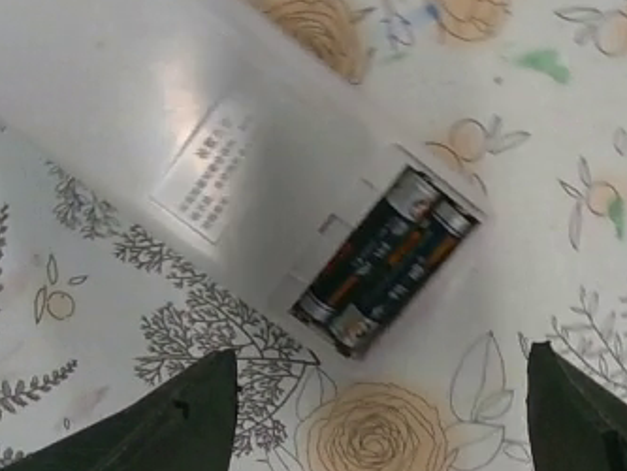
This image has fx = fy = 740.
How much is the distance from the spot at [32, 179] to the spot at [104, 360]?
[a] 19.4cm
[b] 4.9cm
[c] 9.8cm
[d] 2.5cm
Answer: [b]
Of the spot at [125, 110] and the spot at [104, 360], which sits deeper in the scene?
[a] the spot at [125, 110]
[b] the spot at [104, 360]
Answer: [b]
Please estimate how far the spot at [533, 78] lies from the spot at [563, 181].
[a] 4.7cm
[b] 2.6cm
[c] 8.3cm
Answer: [b]
